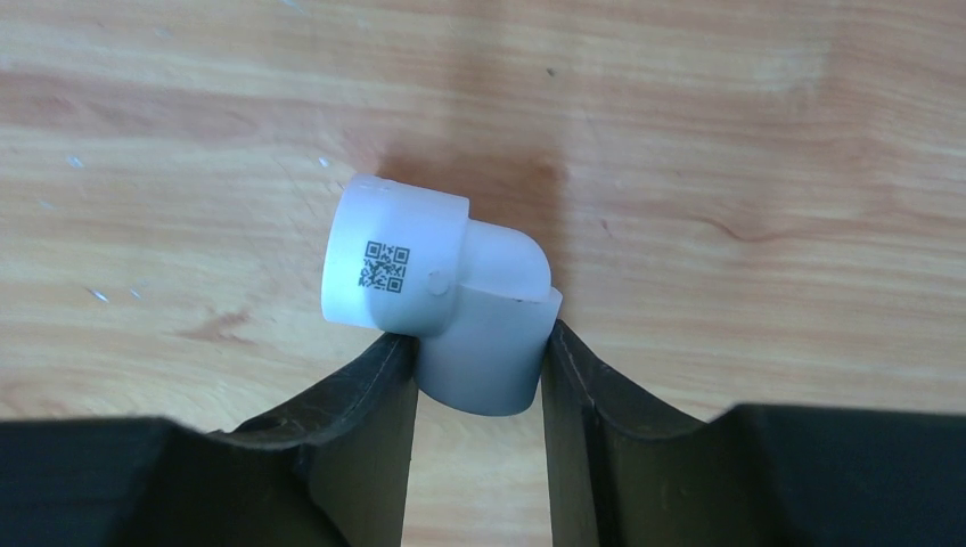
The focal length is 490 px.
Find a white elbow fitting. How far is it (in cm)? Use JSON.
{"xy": [434, 276], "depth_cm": 10.9}
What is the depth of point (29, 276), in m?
0.14
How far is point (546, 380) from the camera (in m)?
0.11
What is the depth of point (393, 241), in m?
0.11
